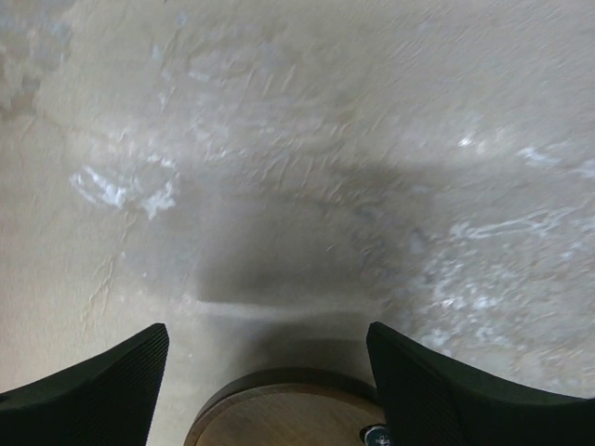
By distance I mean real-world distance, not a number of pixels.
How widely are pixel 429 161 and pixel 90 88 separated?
0.417 feet

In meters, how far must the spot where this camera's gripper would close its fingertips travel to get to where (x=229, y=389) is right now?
0.028

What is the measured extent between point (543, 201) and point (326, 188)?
0.073 m

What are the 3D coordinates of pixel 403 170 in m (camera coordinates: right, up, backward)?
(0.037, 0.018, -0.143)

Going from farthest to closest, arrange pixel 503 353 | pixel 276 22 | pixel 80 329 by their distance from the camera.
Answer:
pixel 80 329, pixel 503 353, pixel 276 22

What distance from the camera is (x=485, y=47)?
0.130 m

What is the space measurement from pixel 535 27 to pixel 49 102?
0.563 ft

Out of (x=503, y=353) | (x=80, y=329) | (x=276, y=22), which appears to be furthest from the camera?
(x=80, y=329)

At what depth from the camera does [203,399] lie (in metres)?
0.179

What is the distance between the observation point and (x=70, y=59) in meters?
0.146

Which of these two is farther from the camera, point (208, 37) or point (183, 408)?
point (183, 408)

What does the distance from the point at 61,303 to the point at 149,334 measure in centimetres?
8.2

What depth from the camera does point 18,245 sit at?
17.0cm

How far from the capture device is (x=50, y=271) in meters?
0.171

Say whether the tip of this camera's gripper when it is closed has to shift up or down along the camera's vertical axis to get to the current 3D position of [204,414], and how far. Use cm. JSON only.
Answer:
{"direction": "down", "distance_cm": 3.5}

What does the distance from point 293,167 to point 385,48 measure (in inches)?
1.95

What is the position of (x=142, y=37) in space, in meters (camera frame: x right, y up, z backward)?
(-0.056, 0.066, -0.141)

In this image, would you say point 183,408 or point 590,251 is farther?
point 183,408

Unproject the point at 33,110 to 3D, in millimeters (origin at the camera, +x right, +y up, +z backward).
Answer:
(-105, 45, -153)

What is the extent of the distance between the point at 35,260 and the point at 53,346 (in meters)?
0.043

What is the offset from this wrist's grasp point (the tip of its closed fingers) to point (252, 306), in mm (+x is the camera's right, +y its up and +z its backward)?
(-8, 4, -18)

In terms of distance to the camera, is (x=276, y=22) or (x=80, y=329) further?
(x=80, y=329)

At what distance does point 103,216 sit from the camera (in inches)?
6.34

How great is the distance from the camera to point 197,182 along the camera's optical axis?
153 millimetres

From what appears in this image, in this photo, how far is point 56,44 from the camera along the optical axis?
5.72 inches

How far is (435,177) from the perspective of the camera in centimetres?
14.2

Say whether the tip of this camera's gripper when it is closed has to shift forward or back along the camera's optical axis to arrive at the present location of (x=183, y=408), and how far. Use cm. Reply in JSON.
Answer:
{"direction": "forward", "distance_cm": 3.6}
